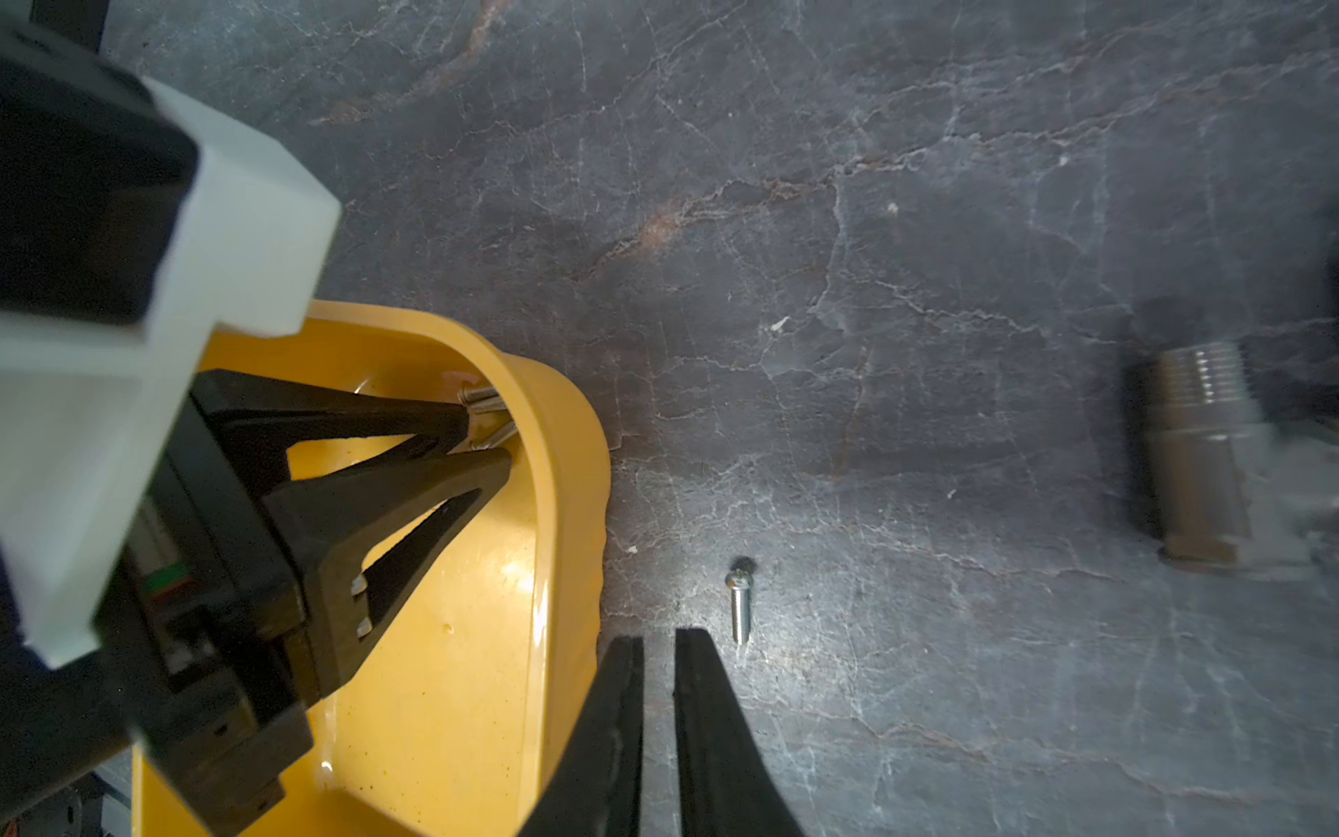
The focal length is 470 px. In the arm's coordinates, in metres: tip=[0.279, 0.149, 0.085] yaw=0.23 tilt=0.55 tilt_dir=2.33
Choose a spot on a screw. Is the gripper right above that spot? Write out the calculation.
Screw: pixel (741, 579)
Going straight down, the gripper lands at: (727, 557)
Error right in the image ≈ 0.006 m
Error up in the image ≈ -0.005 m
Image right, in the arm's axes = (cos(yaw), sin(yaw)) = (cos(0.23), sin(0.23)) = (0.974, 0.228)
Image up, in the arm's axes = (-sin(yaw), cos(yaw)) = (-0.228, 0.974)
Move = error right × image right + error up × image up = 0.006 × (0.974, 0.228) + (-0.005) × (-0.228, 0.974) = (0.007, -0.004) m
Goal = tip + move = (0.279, 0.149) + (0.007, -0.004) = (0.286, 0.145) m
Length of the move = √(0.007² + (-0.004)²) = 0.008 m
Lined up (within 0.02 m)? 0.008 < 0.02, so yes
